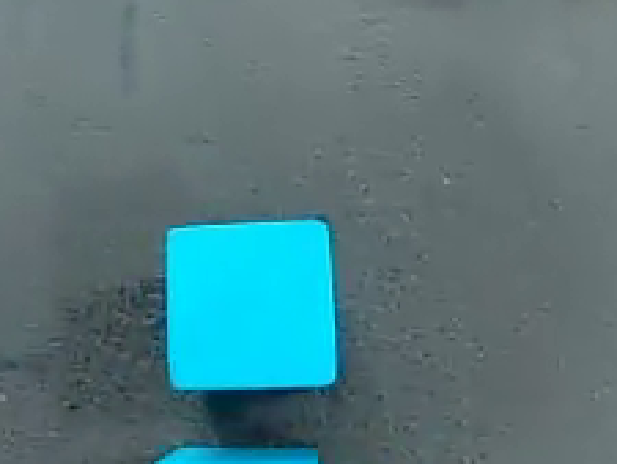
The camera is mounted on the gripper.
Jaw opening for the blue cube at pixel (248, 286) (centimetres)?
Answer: Close to 3 centimetres.
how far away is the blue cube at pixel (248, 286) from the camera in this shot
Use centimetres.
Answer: The blue cube at pixel (248, 286) sits about 10 centimetres away.
